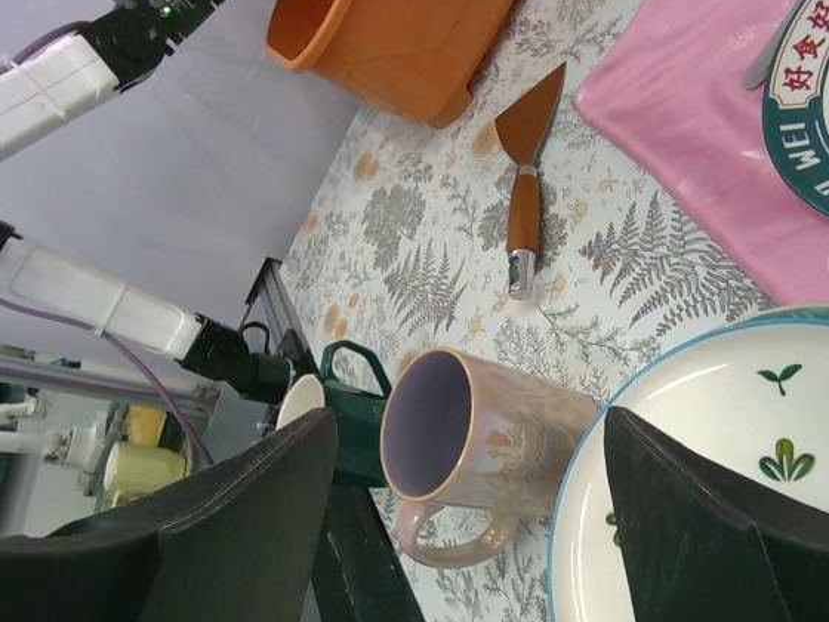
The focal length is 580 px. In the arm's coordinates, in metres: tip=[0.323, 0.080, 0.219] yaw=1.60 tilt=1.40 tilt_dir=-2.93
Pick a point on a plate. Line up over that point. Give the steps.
Plate: at (823, 408)
Where the gripper would land: (792, 513)
Offset right in the image ≈ 0.036 m
Offset up in the image ≈ 0.034 m
Image right, in the arm's axes = (cos(yaw), sin(yaw)) = (cos(1.60), sin(1.60)) = (-0.029, 1.000)
Image up, in the arm's axes = (-sin(yaw), cos(yaw)) = (-1.000, -0.029)
Move = offset right × image right + offset up × image up = 0.036 × (-0.029, 1.000) + 0.034 × (-1.000, -0.029) = (-0.035, 0.035) m
Goal = tip + move = (0.323, 0.080) + (-0.035, 0.035) = (0.288, 0.115) m
Length of the move = √((-0.035)² + 0.035²) = 0.049 m
Lined up already (within 0.02 m)? 0.049 ≥ 0.02, so no
